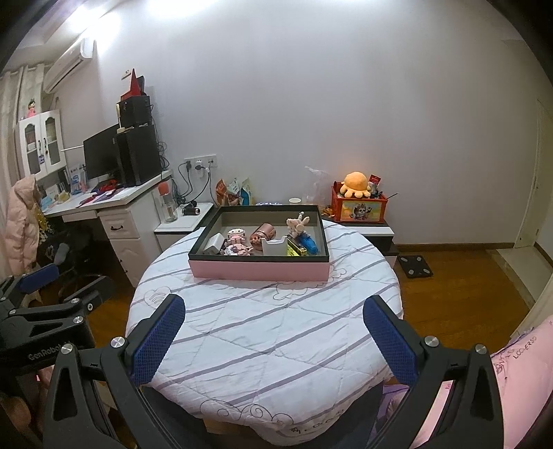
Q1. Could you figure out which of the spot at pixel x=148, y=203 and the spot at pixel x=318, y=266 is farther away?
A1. The spot at pixel x=148, y=203.

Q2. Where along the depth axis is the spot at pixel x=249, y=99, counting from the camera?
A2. The depth is 1.132m.

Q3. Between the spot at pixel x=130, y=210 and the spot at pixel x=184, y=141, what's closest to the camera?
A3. That would be the spot at pixel x=130, y=210.

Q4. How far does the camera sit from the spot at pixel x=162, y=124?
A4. Close to 1.239m.

